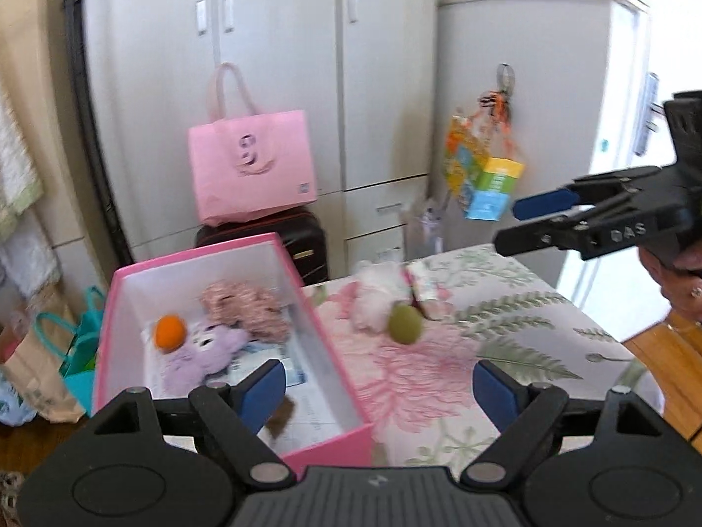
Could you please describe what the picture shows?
The picture shows an indoor scene viewed from a gripper, with an open pink-edged box containing a purple plush toy and an orange round object, a green round object on a floral surface, and a pink bag in front of pale cabinets, while another black gripper is held at the right.
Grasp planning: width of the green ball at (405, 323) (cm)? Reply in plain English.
I'd say 4.4 cm.
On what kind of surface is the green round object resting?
A table with a floral and leaf pattern.
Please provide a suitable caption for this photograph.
A gripper is held over a patterned tabletop beside an open box of soft items.
